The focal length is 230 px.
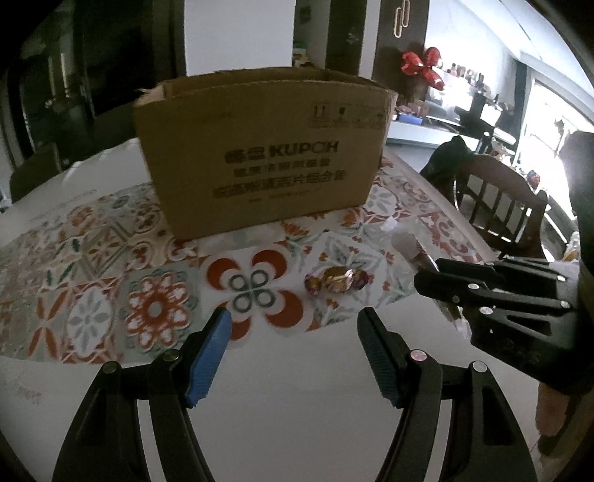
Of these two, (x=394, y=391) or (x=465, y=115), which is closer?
(x=394, y=391)

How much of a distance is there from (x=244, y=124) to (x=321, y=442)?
235 millimetres

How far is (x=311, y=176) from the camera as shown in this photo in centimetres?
21.1

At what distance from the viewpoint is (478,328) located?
71mm

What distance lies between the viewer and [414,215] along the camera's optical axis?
0.273 m

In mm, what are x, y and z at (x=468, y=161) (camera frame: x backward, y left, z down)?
(-355, -372, -193)

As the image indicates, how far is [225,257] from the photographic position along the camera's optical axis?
213 mm

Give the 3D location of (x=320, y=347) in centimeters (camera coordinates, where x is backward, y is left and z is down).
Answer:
(-16.2, -2.0, 7.2)

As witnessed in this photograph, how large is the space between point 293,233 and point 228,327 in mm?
145

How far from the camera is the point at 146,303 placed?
17.4 cm

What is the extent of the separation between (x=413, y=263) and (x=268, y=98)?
0.510 feet

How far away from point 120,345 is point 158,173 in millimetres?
151

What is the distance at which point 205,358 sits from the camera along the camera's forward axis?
0.256 feet

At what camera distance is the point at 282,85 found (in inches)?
5.23

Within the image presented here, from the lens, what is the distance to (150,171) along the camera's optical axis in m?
0.149

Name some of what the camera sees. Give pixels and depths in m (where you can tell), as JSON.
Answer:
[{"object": "wooden chair", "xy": [498, 193]}, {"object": "table", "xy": [297, 408], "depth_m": 0.131}, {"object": "patterned mat", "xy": [111, 260], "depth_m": 0.201}, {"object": "wrapped candy", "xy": [336, 280], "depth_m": 0.182}]

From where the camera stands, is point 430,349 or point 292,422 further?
point 430,349

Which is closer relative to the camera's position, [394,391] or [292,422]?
[394,391]
